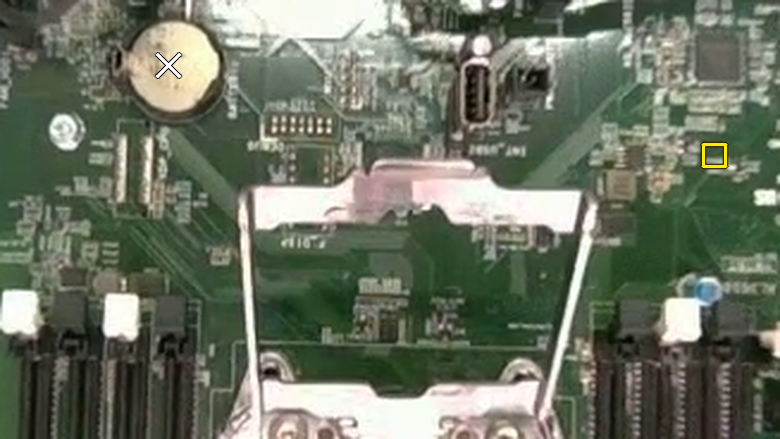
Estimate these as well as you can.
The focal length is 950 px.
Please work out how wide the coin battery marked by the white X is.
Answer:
23mm
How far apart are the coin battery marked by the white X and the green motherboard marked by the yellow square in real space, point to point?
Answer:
124mm
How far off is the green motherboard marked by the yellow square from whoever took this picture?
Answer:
214mm
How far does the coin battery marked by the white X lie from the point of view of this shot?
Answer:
205mm
